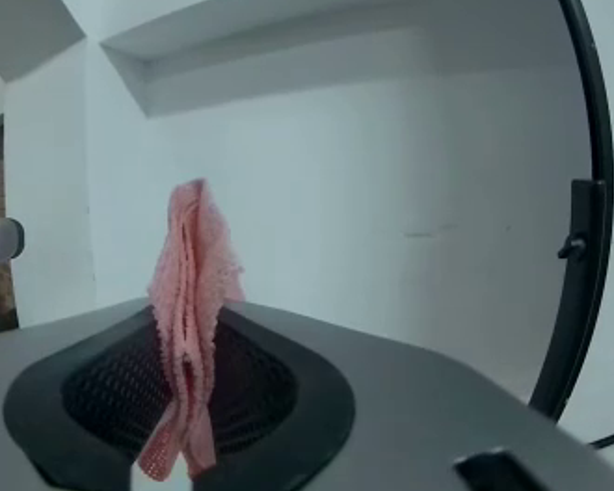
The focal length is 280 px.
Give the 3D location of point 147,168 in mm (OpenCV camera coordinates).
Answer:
(-363, -167, 563)

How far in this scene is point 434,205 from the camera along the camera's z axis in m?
0.530

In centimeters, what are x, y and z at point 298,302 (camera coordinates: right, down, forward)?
(-1.5, 11.5, 60.6)

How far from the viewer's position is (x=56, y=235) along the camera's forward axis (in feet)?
1.467

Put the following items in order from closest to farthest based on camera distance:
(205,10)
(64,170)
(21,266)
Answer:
(205,10), (64,170), (21,266)

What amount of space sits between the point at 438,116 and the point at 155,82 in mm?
609

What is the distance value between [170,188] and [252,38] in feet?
1.264

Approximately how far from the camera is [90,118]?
1.242 ft

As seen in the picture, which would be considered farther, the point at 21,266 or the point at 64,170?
the point at 21,266

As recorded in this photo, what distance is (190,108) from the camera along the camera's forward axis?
521 millimetres

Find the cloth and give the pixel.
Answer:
(192, 285)

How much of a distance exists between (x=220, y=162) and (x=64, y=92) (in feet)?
1.232

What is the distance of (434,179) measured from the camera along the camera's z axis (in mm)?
519

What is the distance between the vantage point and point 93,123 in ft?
1.276

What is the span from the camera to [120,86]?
0.434m

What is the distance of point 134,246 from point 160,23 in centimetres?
47.9

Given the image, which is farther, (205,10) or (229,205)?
(229,205)

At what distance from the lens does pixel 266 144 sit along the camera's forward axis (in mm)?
530
